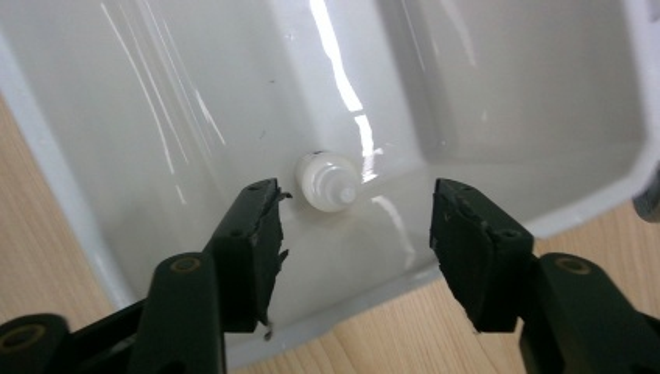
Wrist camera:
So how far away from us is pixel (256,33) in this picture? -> around 209 mm
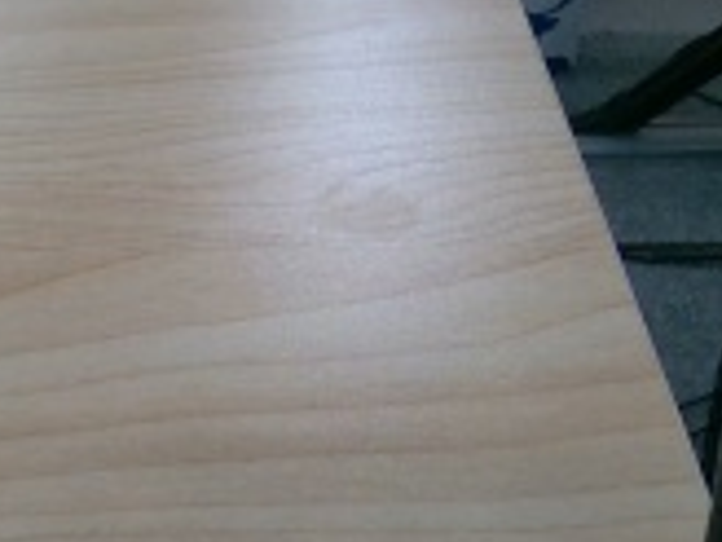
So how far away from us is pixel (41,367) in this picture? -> around 164 mm
